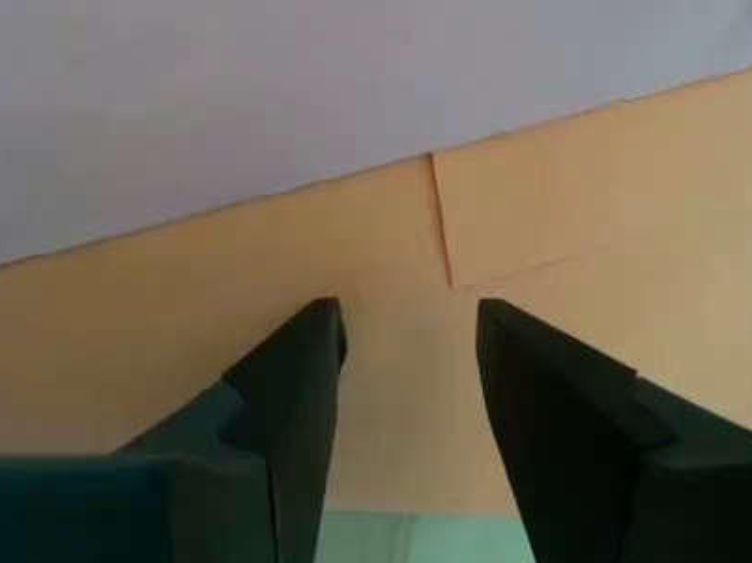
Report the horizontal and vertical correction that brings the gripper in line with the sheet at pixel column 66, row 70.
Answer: left: 5.4 centimeters and up: 4.7 centimeters
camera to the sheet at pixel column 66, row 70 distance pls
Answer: 9.1 centimeters
